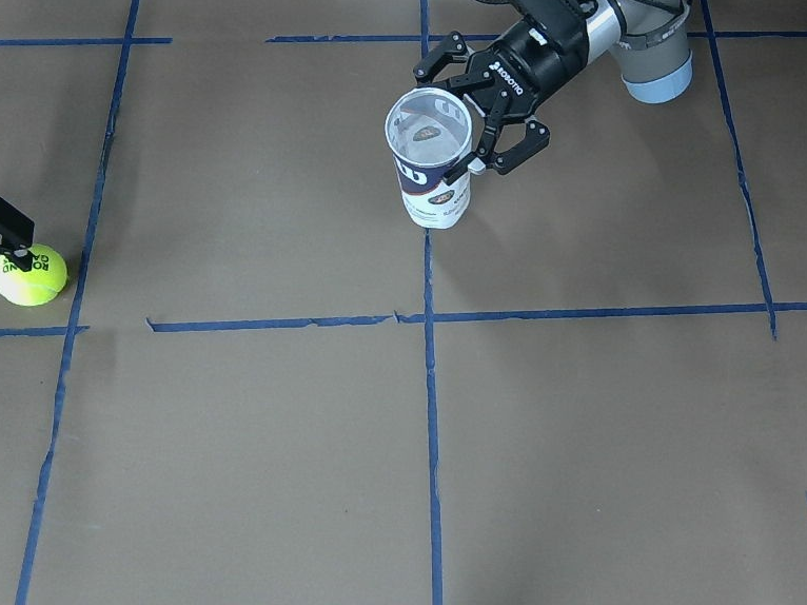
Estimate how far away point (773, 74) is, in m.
1.00
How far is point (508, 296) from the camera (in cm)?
84.7
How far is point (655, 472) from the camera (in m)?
0.78
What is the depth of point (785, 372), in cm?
82.7
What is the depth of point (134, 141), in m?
0.91
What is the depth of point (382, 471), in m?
0.76
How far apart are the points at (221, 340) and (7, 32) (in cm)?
53.6
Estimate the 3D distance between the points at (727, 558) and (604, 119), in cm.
53.5
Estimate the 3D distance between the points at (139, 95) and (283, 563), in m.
0.60
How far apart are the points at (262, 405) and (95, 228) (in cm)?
30.1
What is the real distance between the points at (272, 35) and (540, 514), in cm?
69.5
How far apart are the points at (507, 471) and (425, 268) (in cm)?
24.6
